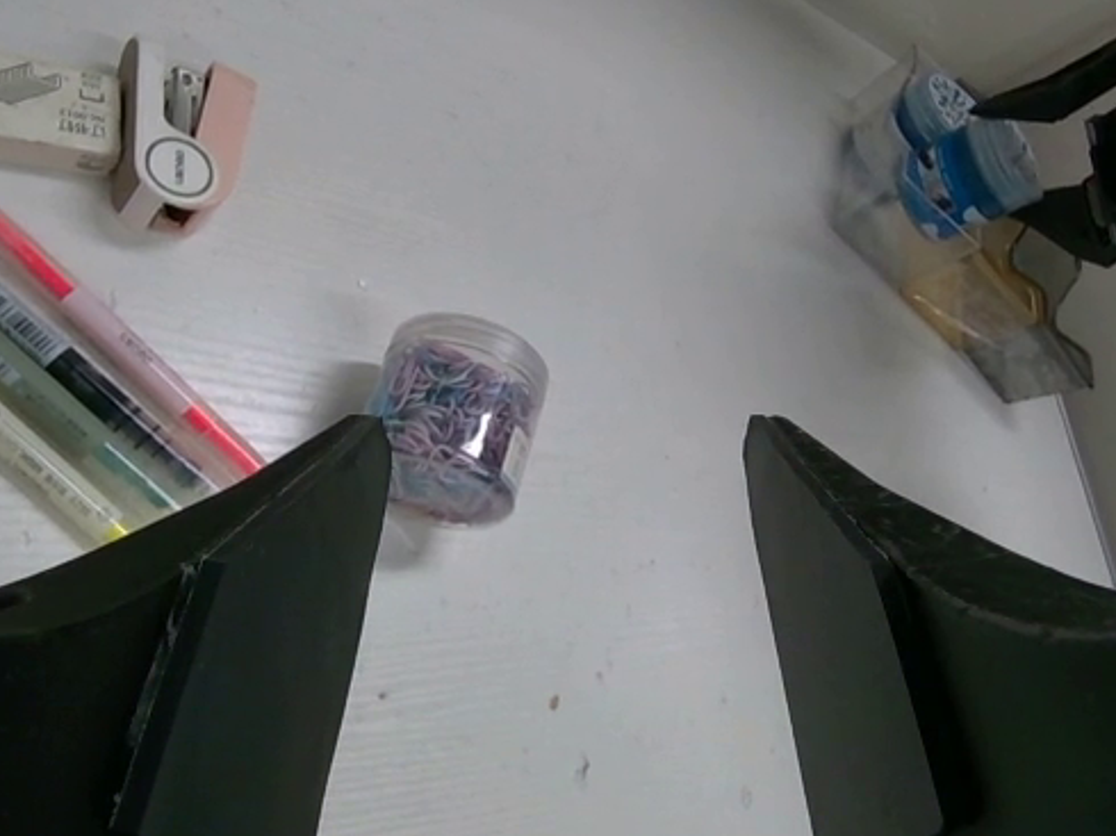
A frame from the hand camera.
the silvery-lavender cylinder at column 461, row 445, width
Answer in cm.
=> My estimate is 5.4 centimeters.
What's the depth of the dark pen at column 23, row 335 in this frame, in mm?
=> Depth: 250 millimeters.
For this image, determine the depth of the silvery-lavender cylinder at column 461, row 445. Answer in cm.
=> I'd say 28.4 centimeters.
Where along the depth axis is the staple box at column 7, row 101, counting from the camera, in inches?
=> Depth: 10.3 inches.
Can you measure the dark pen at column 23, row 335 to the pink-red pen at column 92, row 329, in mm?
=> About 18 millimeters.
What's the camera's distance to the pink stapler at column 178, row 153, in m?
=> I'd say 0.279 meters.
